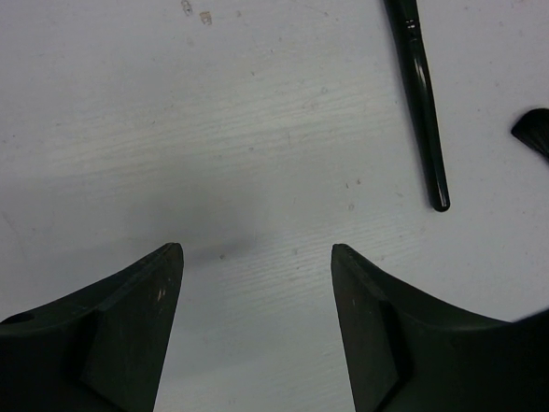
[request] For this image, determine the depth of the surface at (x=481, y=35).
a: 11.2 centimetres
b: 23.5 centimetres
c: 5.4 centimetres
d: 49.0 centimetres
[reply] b: 23.5 centimetres
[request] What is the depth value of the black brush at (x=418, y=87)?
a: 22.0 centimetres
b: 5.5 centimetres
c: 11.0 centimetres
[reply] a: 22.0 centimetres
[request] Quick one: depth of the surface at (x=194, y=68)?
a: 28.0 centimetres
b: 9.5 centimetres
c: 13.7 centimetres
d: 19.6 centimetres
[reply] d: 19.6 centimetres
